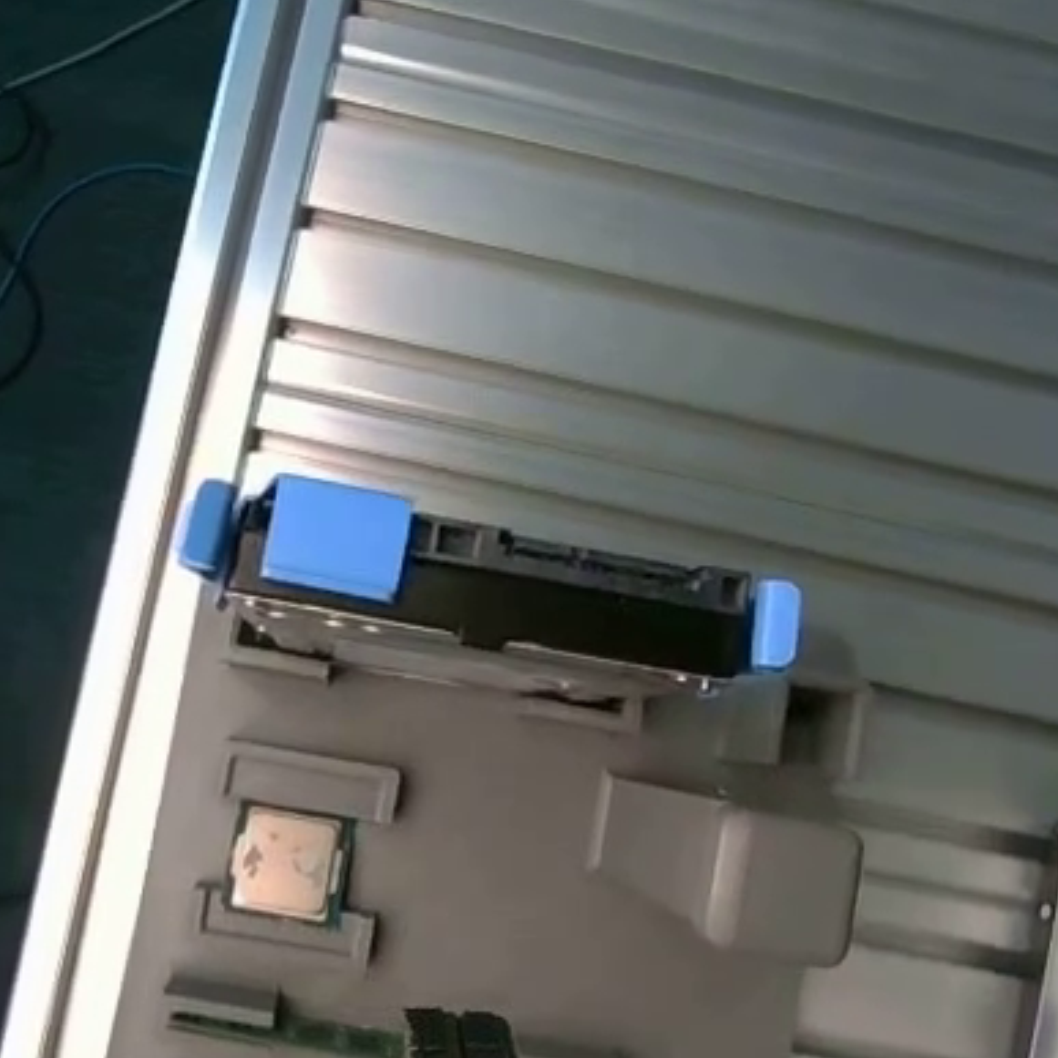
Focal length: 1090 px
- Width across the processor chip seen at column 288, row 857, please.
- 3.4 cm
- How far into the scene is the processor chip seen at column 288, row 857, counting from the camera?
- 34.0 cm
